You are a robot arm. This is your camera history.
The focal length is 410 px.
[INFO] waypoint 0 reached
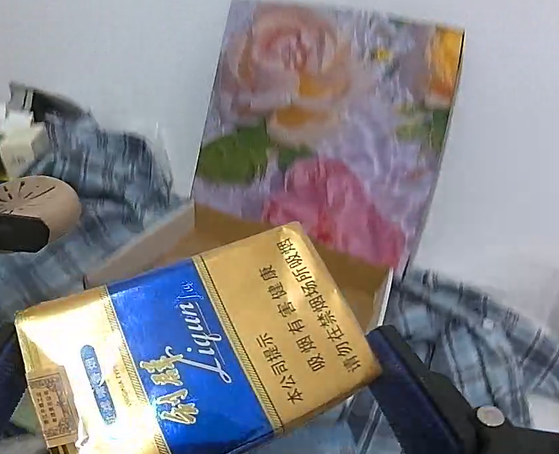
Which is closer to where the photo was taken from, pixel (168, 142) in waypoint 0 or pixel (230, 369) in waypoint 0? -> pixel (230, 369) in waypoint 0
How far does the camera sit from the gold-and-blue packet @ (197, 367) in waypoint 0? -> about 9.0cm
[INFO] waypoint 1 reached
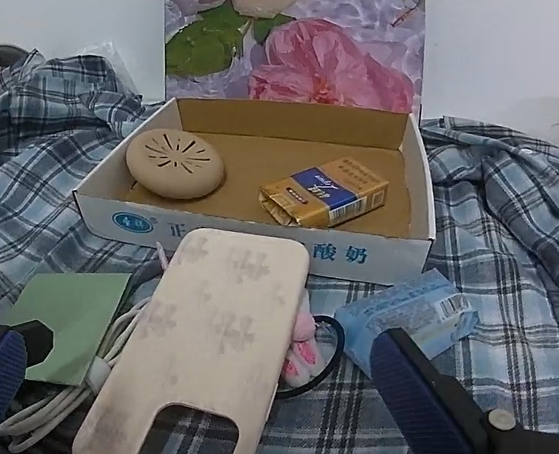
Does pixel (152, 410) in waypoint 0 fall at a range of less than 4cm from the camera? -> no
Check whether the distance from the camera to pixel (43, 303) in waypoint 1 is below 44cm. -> yes
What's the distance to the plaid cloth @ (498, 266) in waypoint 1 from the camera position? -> about 25.0cm
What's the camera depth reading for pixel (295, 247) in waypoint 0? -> about 11.5cm
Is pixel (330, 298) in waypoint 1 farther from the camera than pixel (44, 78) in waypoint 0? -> no
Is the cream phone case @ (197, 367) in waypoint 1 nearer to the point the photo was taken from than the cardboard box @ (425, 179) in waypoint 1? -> yes
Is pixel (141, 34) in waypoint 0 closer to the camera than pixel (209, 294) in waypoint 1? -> no
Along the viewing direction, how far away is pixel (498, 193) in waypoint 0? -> about 45.0cm
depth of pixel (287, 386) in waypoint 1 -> about 19.0cm
